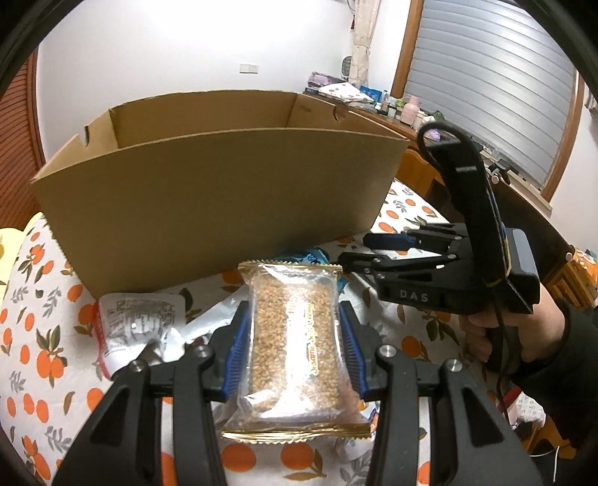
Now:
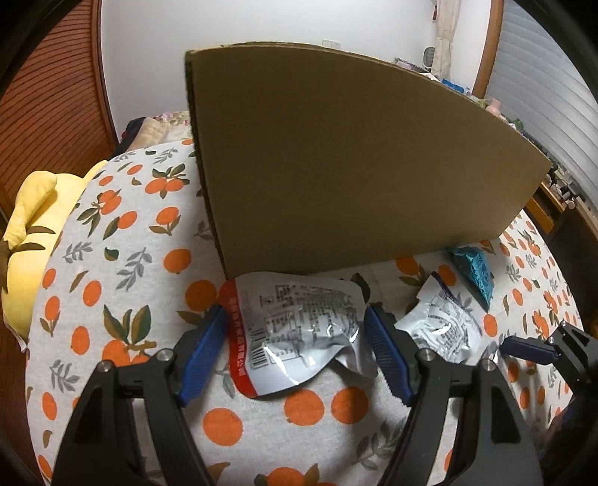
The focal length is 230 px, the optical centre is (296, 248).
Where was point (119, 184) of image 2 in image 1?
[43, 239]
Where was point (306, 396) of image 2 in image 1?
hidden
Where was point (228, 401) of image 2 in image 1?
[98, 383]
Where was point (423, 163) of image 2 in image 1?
[171, 196]
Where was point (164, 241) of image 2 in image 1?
[68, 280]
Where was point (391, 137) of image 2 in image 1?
[131, 190]
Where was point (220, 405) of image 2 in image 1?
[94, 386]
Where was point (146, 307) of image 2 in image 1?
[58, 326]
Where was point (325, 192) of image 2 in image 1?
[114, 235]
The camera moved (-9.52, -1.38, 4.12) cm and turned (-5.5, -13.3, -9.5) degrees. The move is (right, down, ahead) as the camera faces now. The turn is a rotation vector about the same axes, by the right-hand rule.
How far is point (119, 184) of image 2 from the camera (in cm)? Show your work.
In image 1: (43, 239)
Lens distortion: too large to triangulate
Estimated depth ≈ 19.1 cm
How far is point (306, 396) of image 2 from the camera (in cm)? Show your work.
In image 1: hidden, so can't triangulate
Estimated depth ≈ 10.1 cm
